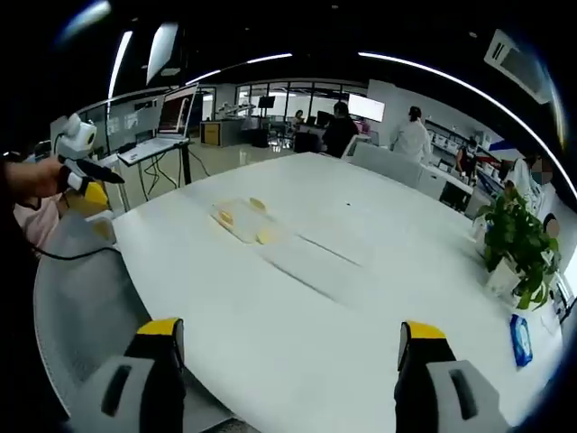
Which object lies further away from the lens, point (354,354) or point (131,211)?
point (131,211)
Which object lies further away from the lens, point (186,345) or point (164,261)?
point (164,261)
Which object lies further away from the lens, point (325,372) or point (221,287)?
point (221,287)
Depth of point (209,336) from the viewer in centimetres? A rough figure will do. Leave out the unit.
22
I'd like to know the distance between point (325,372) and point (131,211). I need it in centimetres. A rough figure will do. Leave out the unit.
64
